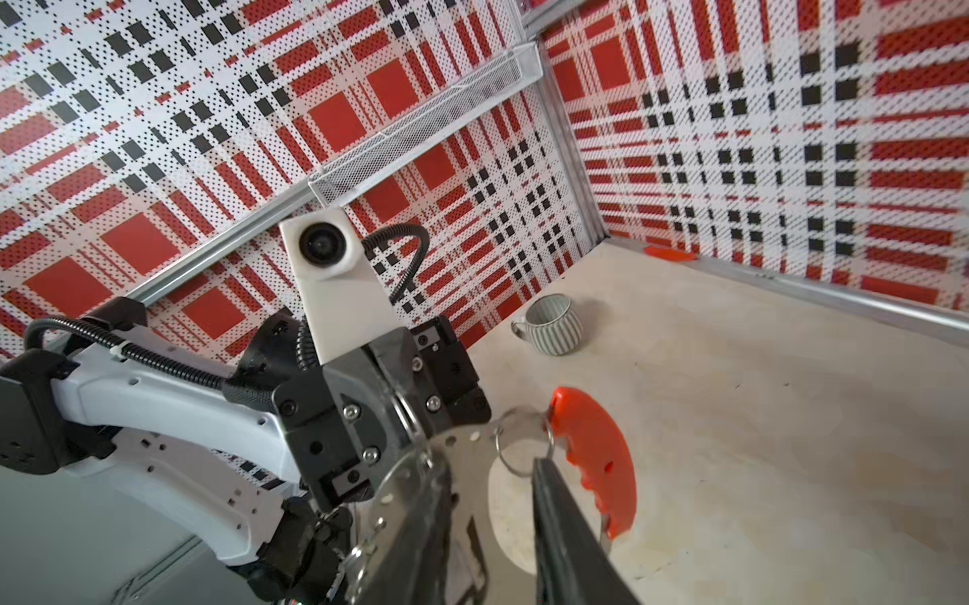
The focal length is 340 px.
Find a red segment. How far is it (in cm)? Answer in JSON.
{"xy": [213, 313], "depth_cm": 60.7}
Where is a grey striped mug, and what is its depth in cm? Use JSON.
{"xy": [550, 326], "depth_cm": 56.1}
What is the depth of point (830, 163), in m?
0.414
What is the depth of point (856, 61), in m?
0.343
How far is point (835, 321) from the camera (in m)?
0.427
